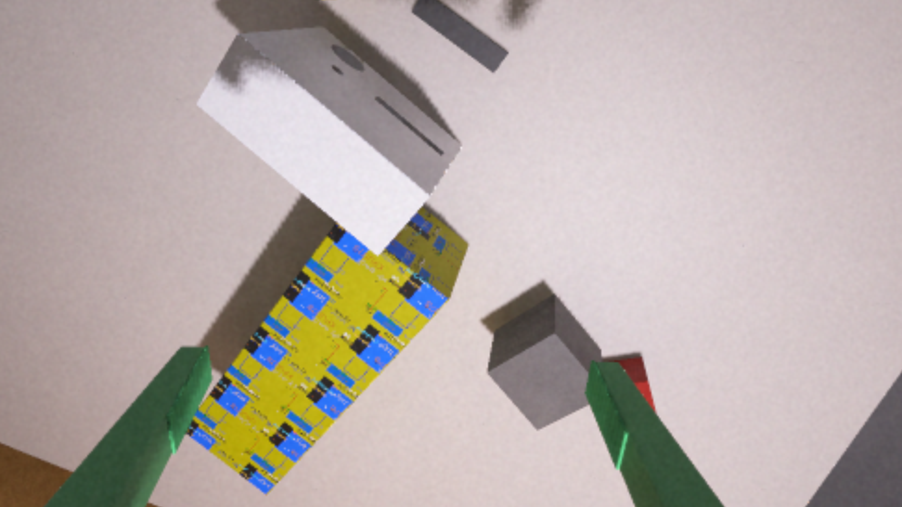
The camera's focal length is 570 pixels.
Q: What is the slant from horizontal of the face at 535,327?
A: About 90°.
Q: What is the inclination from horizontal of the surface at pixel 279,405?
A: About 0°.
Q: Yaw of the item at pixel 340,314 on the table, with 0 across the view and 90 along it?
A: About 52°.
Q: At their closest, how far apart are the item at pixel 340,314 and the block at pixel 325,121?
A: About 0.8 centimetres.
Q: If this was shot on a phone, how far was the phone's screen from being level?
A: About 25°.
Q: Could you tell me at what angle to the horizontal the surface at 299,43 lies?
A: About 90°.
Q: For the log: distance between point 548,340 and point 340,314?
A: About 12.8 centimetres.
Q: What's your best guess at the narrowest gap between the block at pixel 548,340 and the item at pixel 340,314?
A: About 5.6 centimetres.
